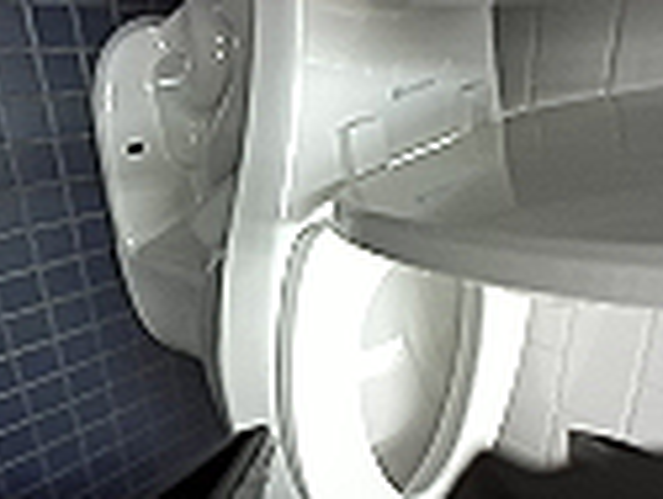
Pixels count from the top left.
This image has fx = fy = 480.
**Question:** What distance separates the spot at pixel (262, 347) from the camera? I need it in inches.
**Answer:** 13.4 in or so.

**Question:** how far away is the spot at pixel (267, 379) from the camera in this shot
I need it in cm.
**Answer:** Approximately 34.6 cm.

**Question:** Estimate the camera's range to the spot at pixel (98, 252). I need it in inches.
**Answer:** Roughly 25.8 in.

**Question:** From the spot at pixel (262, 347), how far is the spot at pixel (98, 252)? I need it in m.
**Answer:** ~0.425 m

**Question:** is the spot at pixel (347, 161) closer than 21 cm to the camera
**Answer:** nope

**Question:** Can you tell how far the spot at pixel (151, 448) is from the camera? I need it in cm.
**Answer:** 77.0 cm, roughly.

